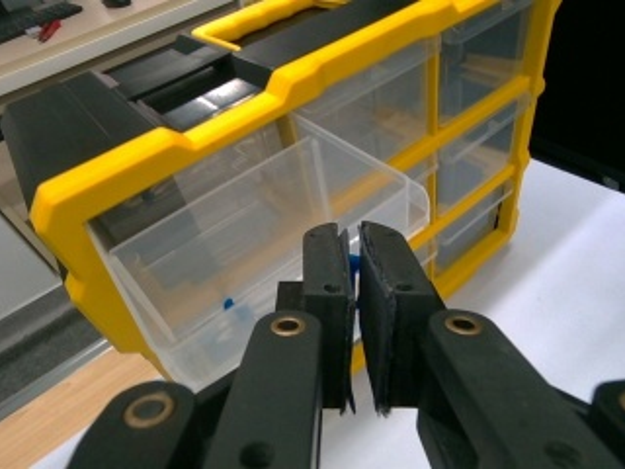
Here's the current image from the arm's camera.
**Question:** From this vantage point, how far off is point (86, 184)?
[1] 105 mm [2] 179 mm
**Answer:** 2

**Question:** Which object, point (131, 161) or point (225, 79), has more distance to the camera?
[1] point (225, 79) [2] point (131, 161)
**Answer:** 1

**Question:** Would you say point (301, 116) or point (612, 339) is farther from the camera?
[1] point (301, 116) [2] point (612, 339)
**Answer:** 2

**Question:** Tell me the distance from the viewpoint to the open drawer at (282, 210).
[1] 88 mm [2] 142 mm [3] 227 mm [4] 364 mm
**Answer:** 3

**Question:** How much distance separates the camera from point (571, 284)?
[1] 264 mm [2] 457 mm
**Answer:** 2

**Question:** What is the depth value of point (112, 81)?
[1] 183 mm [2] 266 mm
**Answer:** 2

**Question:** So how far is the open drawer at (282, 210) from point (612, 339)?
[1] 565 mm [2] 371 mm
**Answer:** 2

